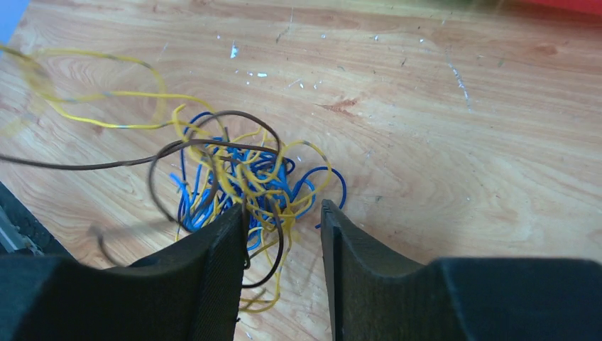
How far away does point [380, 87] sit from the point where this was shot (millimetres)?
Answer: 193
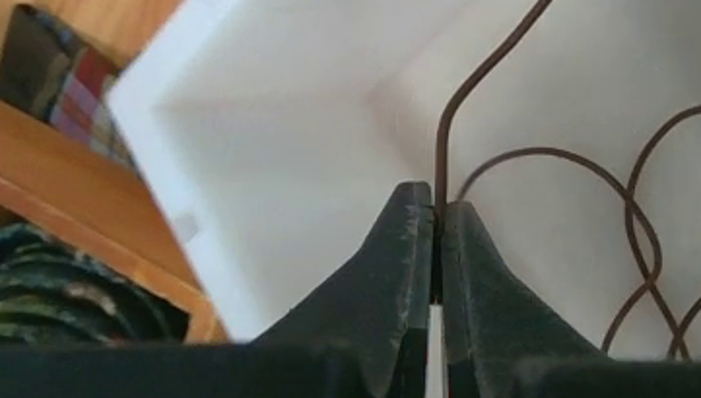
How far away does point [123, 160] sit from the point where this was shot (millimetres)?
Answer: 287
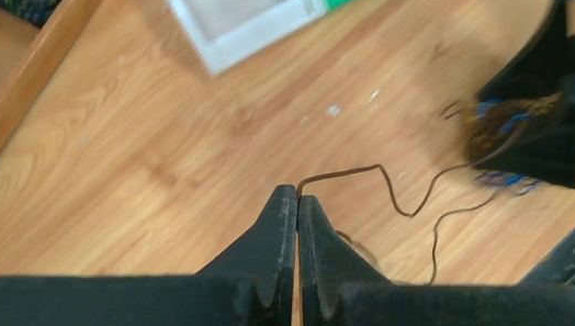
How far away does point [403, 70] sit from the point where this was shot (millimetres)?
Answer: 443
